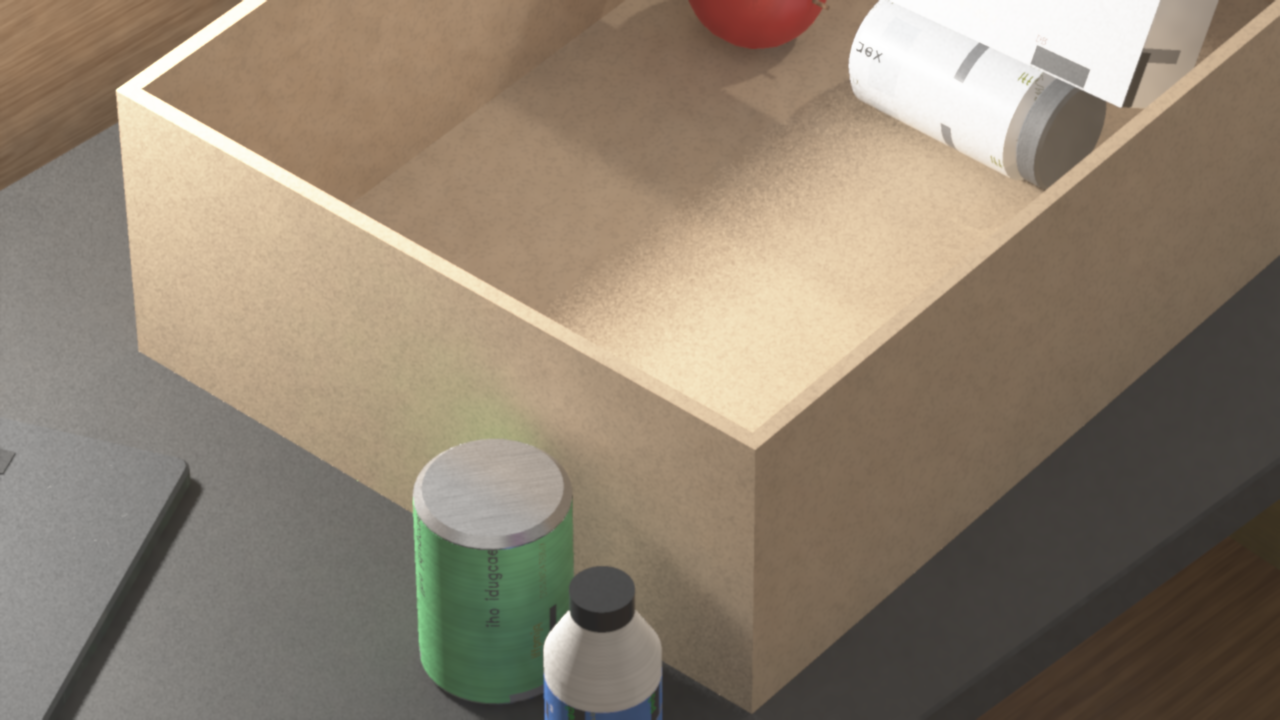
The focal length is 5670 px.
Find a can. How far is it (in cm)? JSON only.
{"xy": [491, 567], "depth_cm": 261.4}
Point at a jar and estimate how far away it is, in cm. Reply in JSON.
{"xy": [973, 96], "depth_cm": 292.4}
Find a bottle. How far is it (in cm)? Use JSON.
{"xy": [602, 654], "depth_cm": 255.6}
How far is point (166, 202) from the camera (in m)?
2.776
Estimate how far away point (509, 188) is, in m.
2.955
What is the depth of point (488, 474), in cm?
263.7
